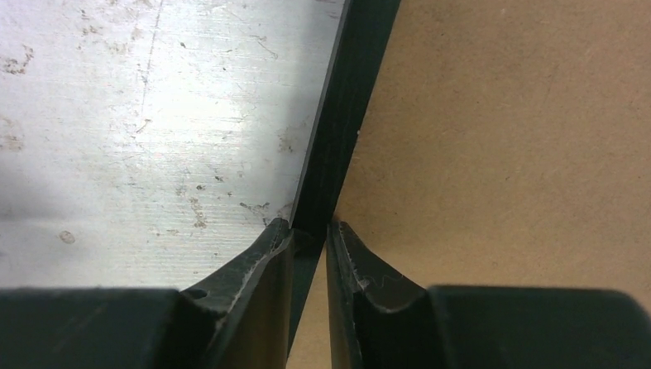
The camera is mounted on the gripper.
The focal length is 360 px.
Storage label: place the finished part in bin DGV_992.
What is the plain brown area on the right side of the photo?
It is a flat, brown surface that looks like fiberboard or cardboard.
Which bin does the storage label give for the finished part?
DGV_992
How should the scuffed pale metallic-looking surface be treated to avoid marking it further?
Avoid dragging hard tools across it
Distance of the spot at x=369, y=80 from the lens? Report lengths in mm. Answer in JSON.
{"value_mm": 119}
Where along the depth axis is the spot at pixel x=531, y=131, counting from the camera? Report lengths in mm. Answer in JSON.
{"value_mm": 141}
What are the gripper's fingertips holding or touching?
A long, dark strip
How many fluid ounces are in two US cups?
16 fluid ounces
